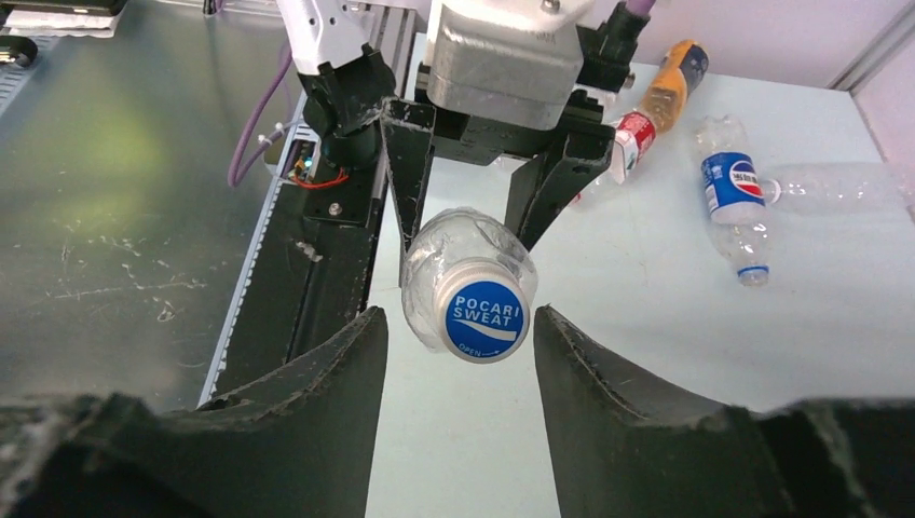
How far left or right of the fingertips is the cap located at (481, 301), in millimetres?

Right 7 millimeters.

For this image, determine the depth of the cap located at (481, 301).
(A) 56 millimeters
(B) 139 millimeters
(C) 88 millimeters

B

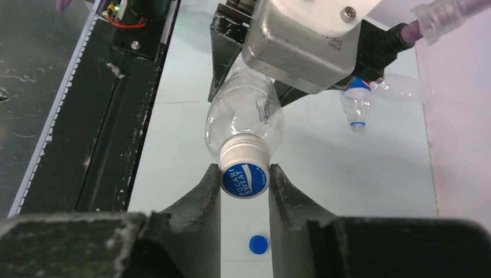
How far left or right of the fingertips is the blue cap located at (258, 242), in millimetres?

Right 19 millimeters.

For this image, determine the depth of the white cap located at (244, 152).
(A) 248 millimeters
(B) 74 millimeters
(C) 135 millimeters
(D) 454 millimeters

C

